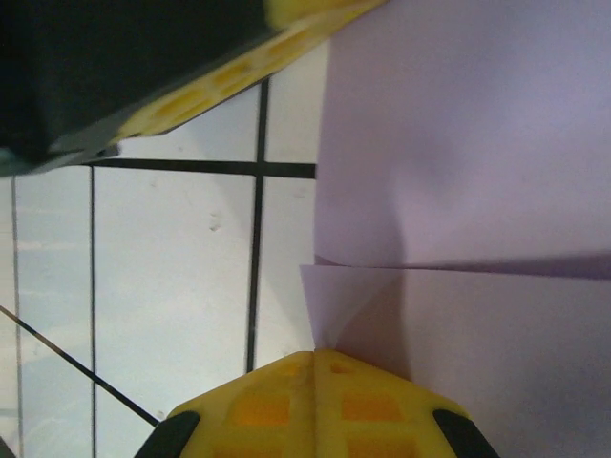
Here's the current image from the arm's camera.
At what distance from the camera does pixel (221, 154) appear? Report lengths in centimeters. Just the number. 11.5
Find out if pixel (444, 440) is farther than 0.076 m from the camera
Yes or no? no
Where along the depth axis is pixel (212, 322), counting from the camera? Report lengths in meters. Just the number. 0.122
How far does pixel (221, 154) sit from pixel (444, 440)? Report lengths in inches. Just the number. 3.7
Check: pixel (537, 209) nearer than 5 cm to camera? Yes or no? no
